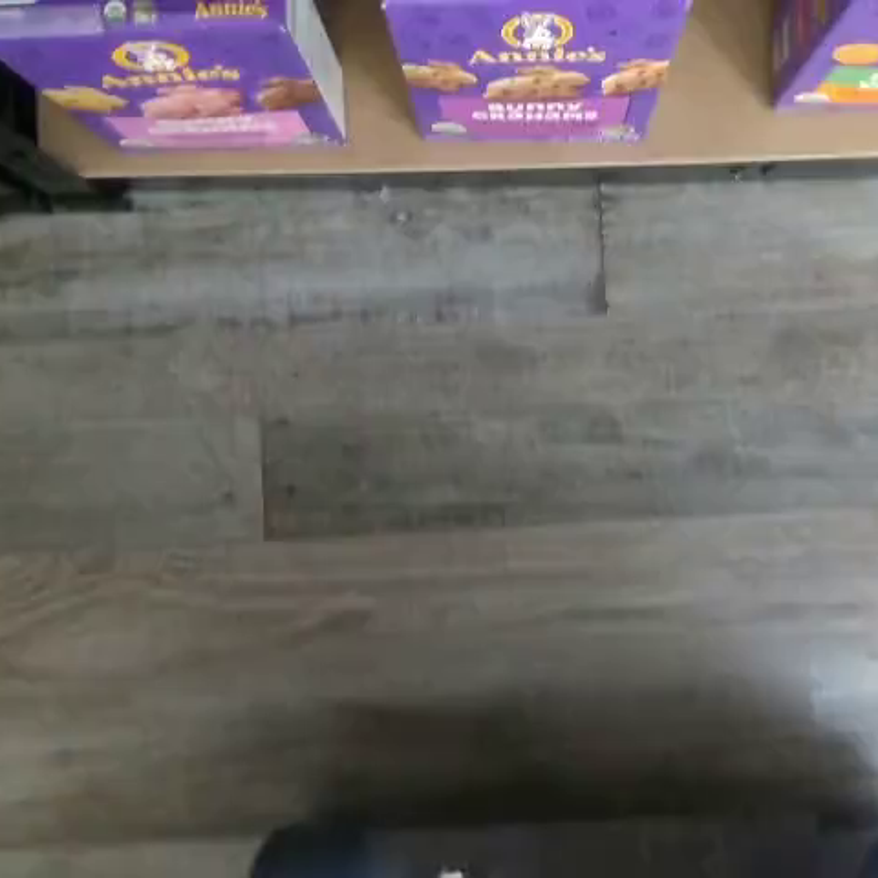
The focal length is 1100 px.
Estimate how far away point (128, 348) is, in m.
0.755
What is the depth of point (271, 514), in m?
0.751
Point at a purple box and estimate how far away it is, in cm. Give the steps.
Position in the image: (494, 72)
Opposite edges: (403, 70), (666, 70)
Size in pixels = 666 − 403 = 263 px
Physical size ≈ 13.6 cm
Depth = focal length × physical size / size in pixels = 1100 × 13.6 / 263 = 56.9 cm
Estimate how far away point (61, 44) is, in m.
0.496
